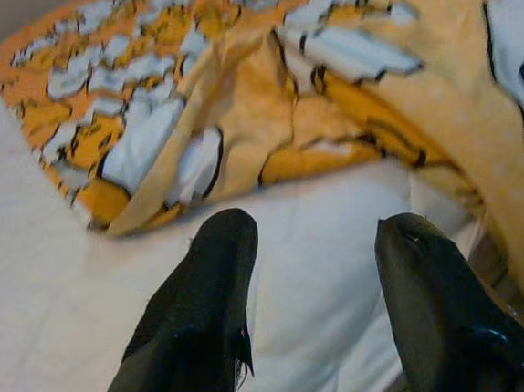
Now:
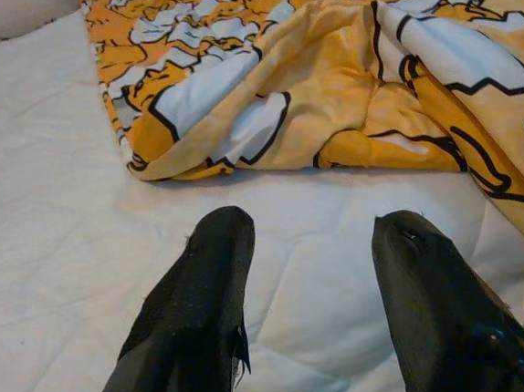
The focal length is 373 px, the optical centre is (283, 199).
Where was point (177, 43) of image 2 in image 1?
[99, 92]
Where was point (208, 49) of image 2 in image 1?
[133, 94]
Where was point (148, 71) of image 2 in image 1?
[78, 128]
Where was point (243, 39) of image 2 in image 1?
[163, 75]
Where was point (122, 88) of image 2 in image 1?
[58, 150]
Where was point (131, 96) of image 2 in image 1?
[70, 155]
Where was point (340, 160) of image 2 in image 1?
[281, 176]
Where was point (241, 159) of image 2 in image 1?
[194, 197]
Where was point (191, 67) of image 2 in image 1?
[121, 114]
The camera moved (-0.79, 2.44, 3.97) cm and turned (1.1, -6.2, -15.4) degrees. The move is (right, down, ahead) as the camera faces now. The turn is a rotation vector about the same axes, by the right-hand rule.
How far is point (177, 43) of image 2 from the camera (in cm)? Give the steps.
In image 1: (99, 92)
Lens distortion: small
Corrected for the turn = (99, 92) rotated by (-1.1, 6.2, 15.4) degrees = (179, 66)
Shift in y = 66 - 43 = 23 px
Pixels from centre = 66 - 199 = -133 px
Depth = (focal length × move down - pixels from centre × move ahead) / shift = (373 × 2.44 - (-133) × 3.97) / 23 = (910.12 - (-528.01)) / 23 = 1438.13 / 23 = 62.5 cm
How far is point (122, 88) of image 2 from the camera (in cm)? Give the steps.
In image 1: (58, 150)
Lens distortion: small
Corrected for the turn = (58, 150) rotated by (-1.1, 6.2, 15.4) degrees = (129, 110)
Shift in y = 110 - 88 = 22 px
Pixels from centre = 110 - 199 = -89 px
Depth = (focal length × move down - pixels from centre × move ahead) / shift = (373 × 2.44 - (-89) × 3.97) / 22 = (910.12 - (-353.33)) / 22 = 1263.45 / 22 = 57.4 cm
